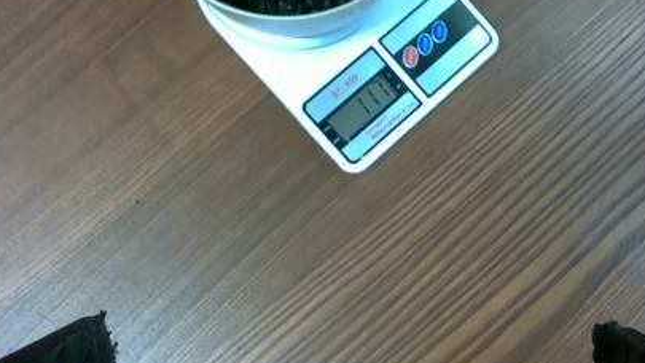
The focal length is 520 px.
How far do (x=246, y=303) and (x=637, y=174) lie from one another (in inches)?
11.84

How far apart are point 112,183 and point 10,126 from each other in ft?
0.286

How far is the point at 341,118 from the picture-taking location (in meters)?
0.359

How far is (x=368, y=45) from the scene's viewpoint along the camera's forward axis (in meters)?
0.362

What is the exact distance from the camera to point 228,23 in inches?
13.63

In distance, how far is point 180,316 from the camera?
36.7cm

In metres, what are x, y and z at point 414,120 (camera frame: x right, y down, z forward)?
(0.066, -0.043, 0.361)

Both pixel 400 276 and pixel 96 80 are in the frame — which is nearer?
pixel 400 276

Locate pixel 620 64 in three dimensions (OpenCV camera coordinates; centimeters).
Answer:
(23.0, -9.0, 37.6)

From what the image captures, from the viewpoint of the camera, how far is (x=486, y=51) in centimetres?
36.5

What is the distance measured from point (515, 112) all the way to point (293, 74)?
0.166 meters

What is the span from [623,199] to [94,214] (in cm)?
38.2

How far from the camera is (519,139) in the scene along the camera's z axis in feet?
1.221

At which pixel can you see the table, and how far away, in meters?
(93, 164), 0.384 meters

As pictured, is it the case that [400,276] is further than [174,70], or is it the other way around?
[174,70]

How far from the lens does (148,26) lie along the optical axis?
39.6cm

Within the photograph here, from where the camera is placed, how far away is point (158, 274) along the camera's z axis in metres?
0.372

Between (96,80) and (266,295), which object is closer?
(266,295)
